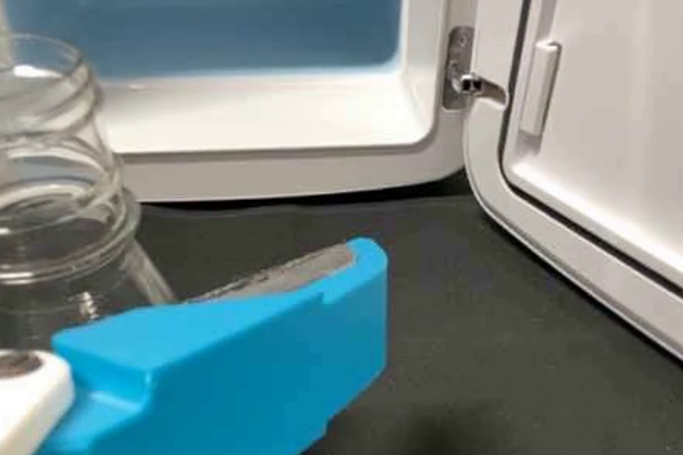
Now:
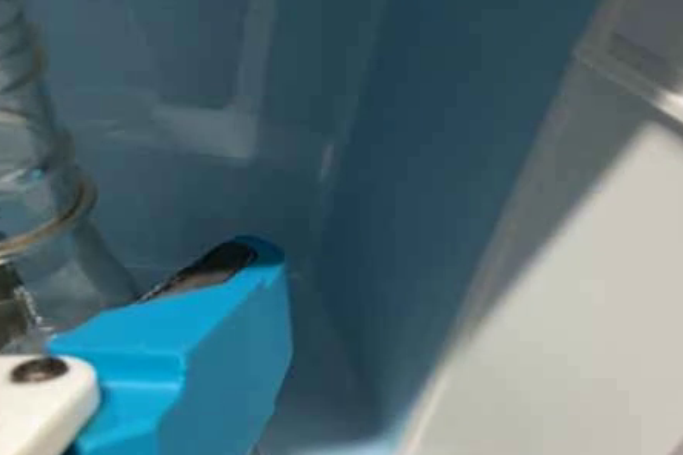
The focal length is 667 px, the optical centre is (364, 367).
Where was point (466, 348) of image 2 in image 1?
out of view
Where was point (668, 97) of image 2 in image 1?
out of view
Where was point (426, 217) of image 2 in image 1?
out of view
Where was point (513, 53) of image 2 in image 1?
out of view
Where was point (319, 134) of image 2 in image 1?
out of view
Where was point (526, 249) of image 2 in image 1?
out of view
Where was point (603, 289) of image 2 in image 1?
out of view
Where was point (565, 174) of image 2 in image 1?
out of view
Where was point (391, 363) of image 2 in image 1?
out of view
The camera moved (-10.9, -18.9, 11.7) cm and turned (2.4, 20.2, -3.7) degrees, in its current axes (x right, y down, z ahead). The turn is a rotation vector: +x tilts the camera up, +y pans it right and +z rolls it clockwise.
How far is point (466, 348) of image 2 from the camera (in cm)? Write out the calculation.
In image 1: out of view, so can't triangulate
Estimated depth ≈ 19.8 cm
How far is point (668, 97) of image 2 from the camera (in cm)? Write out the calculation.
In image 1: out of view, so can't triangulate
Estimated depth ≈ 13.5 cm
